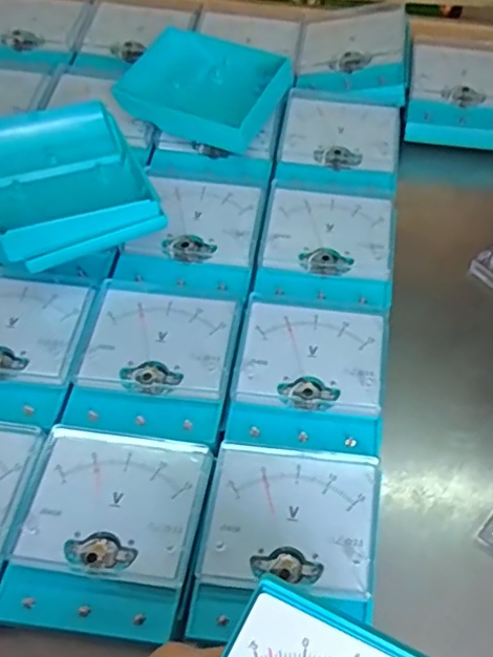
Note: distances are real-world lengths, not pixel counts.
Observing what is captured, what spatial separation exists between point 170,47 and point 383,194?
230mm

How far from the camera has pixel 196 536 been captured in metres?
0.340

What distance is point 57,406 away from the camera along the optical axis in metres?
0.403

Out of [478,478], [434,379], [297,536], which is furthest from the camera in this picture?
[434,379]

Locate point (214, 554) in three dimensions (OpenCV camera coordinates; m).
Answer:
(-0.018, 0.127, 0.333)

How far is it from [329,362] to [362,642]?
0.206m

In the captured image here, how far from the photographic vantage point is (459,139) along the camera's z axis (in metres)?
0.556

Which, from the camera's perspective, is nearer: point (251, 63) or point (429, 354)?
point (429, 354)

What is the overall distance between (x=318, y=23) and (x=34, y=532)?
523mm

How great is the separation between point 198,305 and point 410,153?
0.865 feet

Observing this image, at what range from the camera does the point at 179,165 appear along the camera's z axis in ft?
1.753

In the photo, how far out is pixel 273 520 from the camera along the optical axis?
0.345 m

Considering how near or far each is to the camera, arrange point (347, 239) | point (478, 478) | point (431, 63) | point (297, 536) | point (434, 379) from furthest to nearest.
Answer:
point (431, 63), point (347, 239), point (434, 379), point (478, 478), point (297, 536)

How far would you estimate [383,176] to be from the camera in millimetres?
515

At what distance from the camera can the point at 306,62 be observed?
0.593 m

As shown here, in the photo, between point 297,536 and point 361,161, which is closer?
point 297,536

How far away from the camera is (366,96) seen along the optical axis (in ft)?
1.838

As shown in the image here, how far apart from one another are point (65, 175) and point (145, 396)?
0.183m

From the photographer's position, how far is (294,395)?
1.290ft

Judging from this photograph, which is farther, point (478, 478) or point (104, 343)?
point (104, 343)

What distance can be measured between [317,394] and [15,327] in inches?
8.27

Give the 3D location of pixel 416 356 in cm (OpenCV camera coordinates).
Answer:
(12.4, 2.1, 43.1)

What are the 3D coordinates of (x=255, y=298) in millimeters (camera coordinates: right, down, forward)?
(8, -19, 439)
